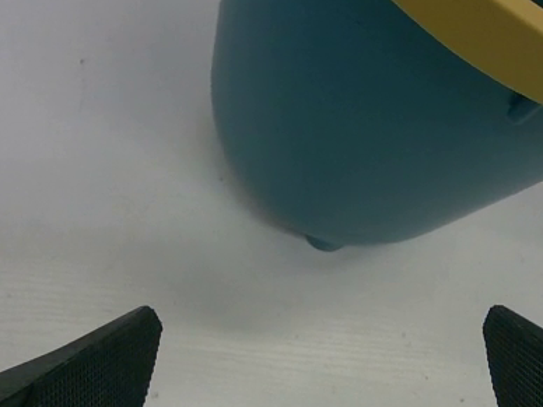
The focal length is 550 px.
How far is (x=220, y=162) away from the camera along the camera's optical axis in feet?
1.335

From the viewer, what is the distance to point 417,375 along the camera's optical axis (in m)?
0.383

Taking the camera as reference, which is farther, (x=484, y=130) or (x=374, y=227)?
(x=374, y=227)

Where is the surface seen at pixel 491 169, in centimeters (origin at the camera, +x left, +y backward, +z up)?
(-8.9, -21.2, 1.4)

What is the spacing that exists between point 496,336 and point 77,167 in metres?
0.317

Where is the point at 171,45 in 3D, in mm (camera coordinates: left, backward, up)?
(73, -432, 117)

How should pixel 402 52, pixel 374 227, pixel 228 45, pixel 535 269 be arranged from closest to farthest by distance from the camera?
1. pixel 402 52
2. pixel 228 45
3. pixel 374 227
4. pixel 535 269

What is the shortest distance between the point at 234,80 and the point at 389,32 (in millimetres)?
132

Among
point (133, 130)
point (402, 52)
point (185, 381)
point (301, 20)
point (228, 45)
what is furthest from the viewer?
point (133, 130)

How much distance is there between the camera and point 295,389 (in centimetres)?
36.1

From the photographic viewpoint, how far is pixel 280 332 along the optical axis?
1.223ft

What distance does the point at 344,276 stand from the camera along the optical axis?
1.304ft

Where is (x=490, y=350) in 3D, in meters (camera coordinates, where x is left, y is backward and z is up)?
(-0.058, -0.136, -0.039)

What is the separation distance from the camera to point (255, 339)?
0.367 metres

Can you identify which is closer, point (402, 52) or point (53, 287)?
point (402, 52)

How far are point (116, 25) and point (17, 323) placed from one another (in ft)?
0.730

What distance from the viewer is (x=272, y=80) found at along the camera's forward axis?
0.246 meters

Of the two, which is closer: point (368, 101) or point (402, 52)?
point (402, 52)

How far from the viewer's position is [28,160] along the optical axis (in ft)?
1.242

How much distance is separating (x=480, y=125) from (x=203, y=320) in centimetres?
24.0

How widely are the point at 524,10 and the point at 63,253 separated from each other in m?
0.309

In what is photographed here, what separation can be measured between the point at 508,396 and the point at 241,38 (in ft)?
0.648

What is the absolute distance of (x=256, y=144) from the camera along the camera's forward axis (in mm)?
303
